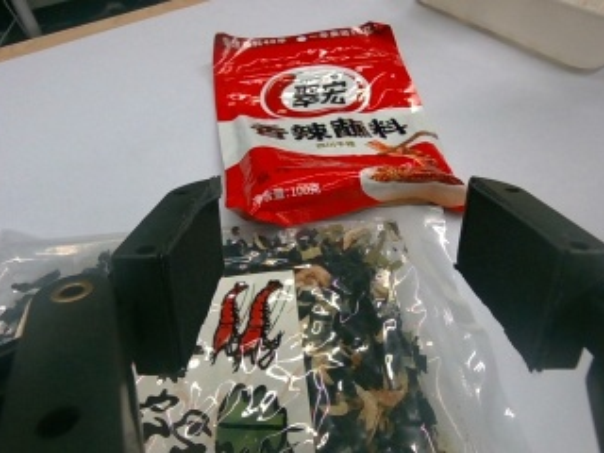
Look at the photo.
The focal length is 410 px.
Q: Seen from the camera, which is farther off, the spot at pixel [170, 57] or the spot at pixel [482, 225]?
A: the spot at pixel [170, 57]
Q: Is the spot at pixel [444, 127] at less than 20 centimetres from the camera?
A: no
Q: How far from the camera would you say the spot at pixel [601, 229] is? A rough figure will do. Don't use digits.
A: twenty-four centimetres
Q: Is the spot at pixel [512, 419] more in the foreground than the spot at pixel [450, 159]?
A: yes
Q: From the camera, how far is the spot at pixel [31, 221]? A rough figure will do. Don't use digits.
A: twenty-four centimetres
